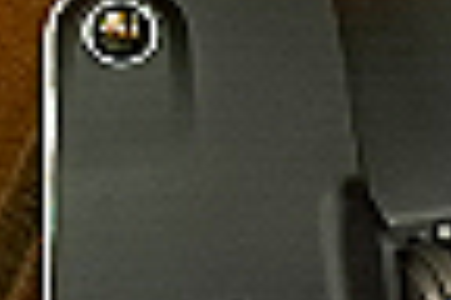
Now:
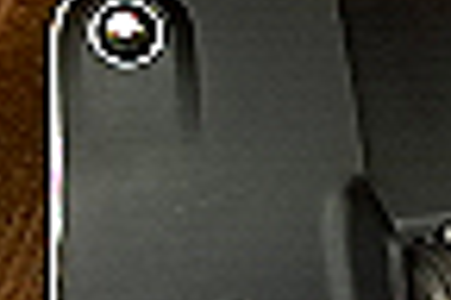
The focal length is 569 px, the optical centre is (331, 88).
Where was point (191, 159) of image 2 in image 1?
[185, 159]
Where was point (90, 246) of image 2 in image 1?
[85, 248]
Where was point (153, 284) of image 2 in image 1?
[148, 285]
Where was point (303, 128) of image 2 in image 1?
[298, 128]
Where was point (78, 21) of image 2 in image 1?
[72, 21]
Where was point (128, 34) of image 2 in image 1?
[122, 34]
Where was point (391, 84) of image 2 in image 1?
[386, 83]
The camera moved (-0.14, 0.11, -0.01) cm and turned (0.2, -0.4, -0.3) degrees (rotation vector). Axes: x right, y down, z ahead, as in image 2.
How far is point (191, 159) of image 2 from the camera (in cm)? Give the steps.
Match in image 1: (185, 159)
Lens distortion: small
Without the rotation = (185, 159) rotated by (-0.2, 0.4, 0.3) degrees = (189, 160)
Shift in x = 189 - 191 = -2 px, too small to triangulate
Depth by eye ~ 42.1 cm
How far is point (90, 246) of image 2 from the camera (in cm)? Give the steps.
Match in image 1: (85, 248)
Lens distortion: small
Without the rotation = (85, 248) rotated by (-0.2, 0.4, 0.3) degrees = (89, 248)
Shift in y = 248 - 246 = 2 px, too small to triangulate
Depth by eye ~ 39.4 cm
